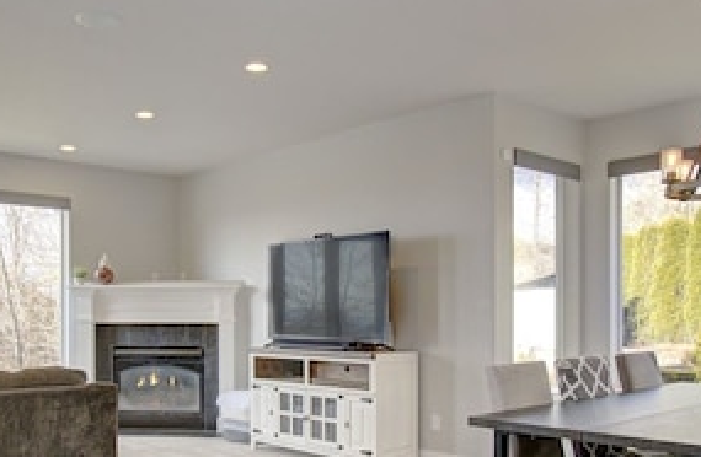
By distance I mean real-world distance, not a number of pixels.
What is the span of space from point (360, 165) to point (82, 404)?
3355 mm

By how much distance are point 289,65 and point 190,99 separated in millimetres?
1073

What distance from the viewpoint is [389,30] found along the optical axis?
4230mm

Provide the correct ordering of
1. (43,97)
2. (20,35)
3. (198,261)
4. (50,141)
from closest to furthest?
(20,35) → (43,97) → (50,141) → (198,261)

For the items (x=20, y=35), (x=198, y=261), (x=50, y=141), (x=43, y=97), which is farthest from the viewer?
(x=198, y=261)

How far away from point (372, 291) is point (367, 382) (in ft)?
2.31

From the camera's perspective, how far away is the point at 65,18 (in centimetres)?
397

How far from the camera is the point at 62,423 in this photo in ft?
11.7

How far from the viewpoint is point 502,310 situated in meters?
5.35

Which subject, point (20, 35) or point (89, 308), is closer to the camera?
point (20, 35)

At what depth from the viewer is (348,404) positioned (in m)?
5.52

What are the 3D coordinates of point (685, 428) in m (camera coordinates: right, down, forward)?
(1.28, 0.77, 2.84)

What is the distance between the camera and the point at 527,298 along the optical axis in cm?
576

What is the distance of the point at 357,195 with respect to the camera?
632cm

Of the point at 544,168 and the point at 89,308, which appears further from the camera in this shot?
the point at 89,308

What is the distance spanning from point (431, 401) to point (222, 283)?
2614mm

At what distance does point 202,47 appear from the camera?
14.6ft

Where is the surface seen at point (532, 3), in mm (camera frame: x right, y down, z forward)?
(902, -1106, 3906)

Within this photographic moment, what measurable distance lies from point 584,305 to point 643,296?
1.46ft

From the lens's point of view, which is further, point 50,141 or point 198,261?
point 198,261

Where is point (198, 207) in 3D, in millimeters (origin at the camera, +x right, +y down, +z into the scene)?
(-1695, -209, 8229)

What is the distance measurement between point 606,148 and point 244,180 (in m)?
3.43

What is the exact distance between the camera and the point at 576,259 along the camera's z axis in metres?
6.10
